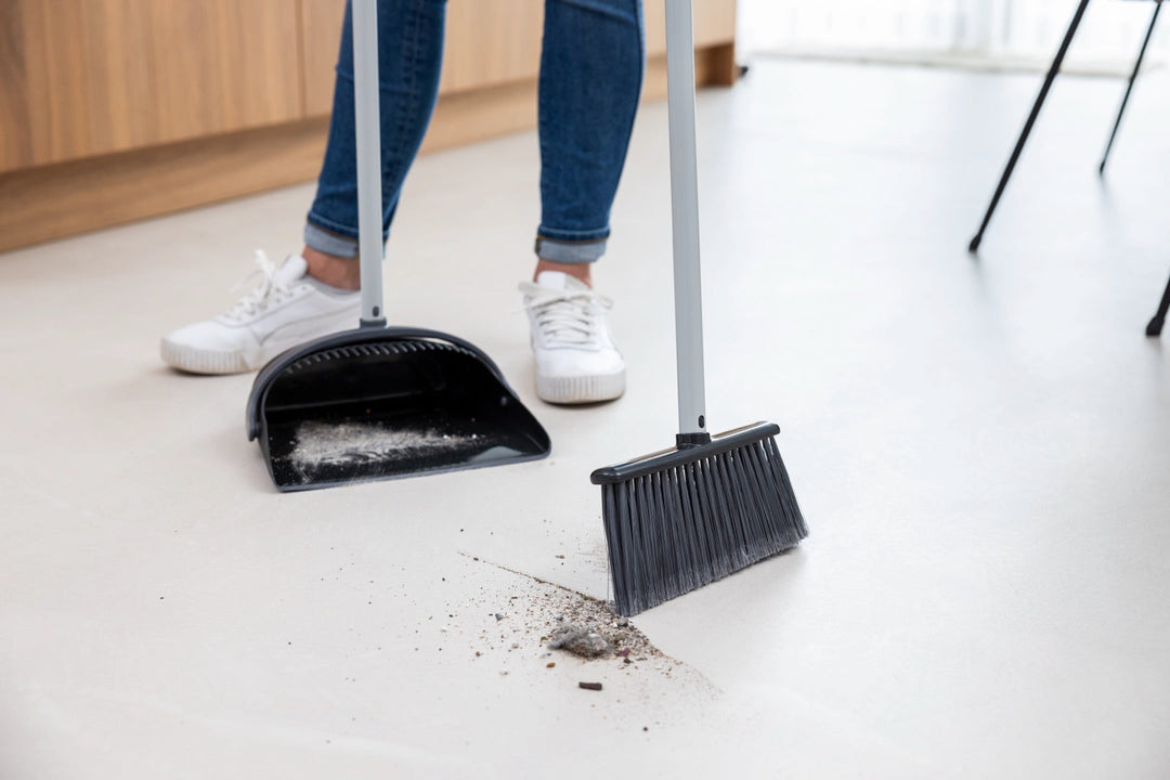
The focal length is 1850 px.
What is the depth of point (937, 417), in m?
2.134
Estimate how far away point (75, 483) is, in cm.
192.4
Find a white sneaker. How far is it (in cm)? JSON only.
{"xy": [262, 322], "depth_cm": 223.4}
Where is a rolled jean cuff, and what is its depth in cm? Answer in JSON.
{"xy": [569, 249], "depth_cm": 223.0}
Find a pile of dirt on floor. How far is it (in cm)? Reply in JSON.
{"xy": [594, 629], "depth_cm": 169.1}
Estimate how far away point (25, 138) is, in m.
2.628
